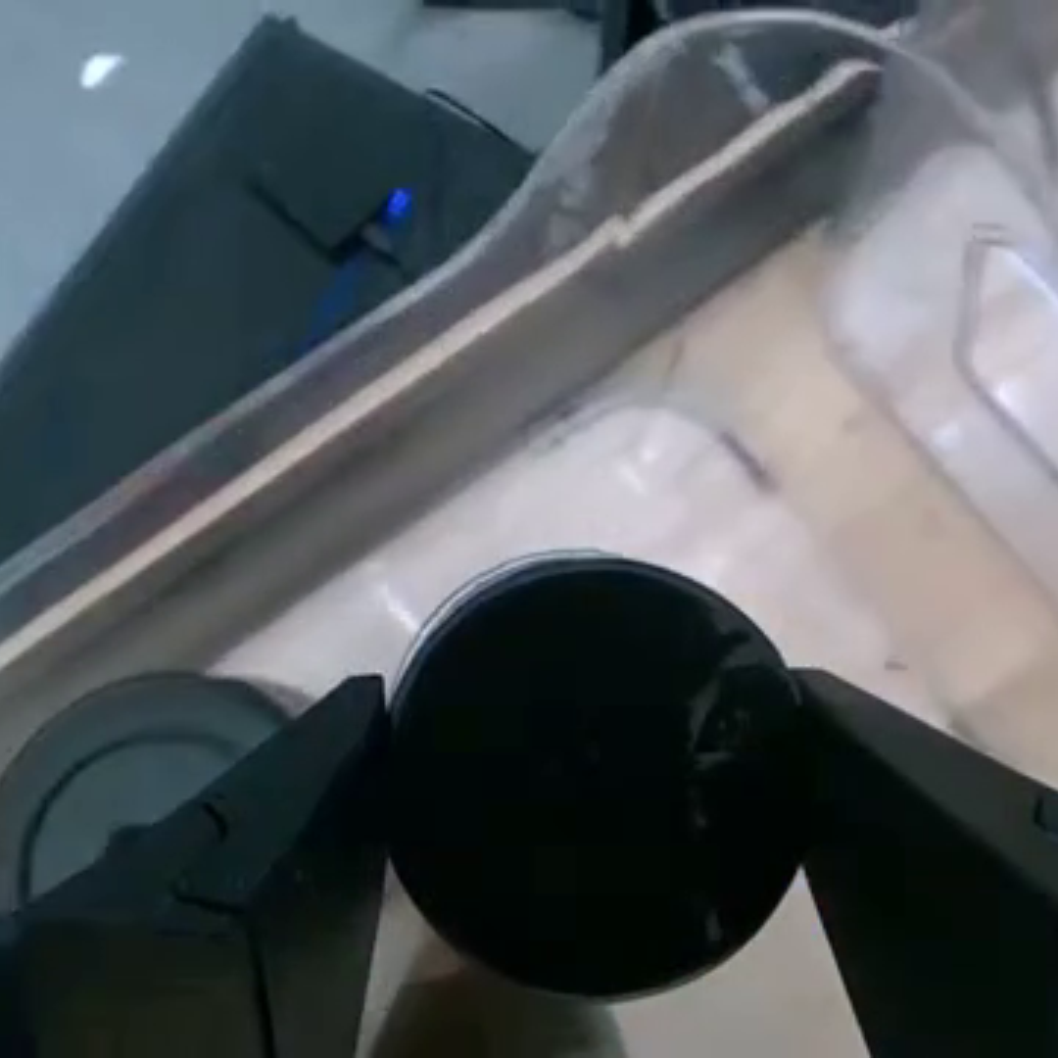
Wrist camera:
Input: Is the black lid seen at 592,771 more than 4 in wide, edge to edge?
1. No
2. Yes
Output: 1
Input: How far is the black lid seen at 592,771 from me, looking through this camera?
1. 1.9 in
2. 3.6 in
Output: 2
